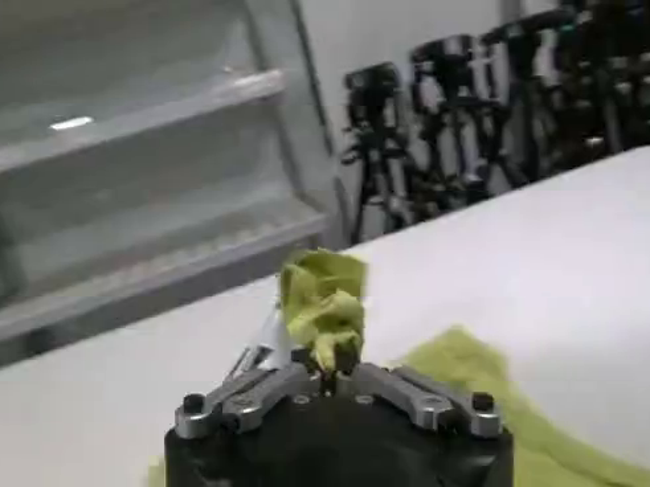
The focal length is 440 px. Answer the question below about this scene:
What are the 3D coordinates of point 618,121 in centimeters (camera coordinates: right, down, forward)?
(92.5, -38.6, 143.5)

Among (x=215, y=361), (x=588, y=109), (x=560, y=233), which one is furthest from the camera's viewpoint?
(x=588, y=109)

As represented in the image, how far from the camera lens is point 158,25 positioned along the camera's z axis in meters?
1.24

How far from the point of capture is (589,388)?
30.9 cm

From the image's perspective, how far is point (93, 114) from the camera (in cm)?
123.9

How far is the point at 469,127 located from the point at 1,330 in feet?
4.68

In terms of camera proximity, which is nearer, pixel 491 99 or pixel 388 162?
pixel 388 162

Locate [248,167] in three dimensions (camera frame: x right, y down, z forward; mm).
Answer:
(-247, -242, 1384)

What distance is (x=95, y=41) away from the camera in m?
1.20

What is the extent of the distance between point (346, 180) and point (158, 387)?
4.004ft

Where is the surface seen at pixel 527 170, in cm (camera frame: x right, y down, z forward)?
(67.9, -24.7, 151.6)

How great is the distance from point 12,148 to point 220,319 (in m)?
0.70

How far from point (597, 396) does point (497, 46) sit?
146.5cm

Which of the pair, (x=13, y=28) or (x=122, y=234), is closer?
(x=13, y=28)

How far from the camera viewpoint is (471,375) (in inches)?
13.34

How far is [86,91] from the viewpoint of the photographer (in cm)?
122.2

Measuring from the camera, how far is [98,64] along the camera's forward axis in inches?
47.86

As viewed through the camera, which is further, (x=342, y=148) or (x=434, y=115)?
(x=342, y=148)

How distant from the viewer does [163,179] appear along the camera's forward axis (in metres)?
1.31

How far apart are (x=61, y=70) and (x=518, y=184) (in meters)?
1.44

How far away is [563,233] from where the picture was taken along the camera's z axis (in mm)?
552

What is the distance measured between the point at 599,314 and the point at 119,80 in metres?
1.31

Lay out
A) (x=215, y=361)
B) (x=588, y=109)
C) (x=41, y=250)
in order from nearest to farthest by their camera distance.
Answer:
(x=215, y=361)
(x=41, y=250)
(x=588, y=109)
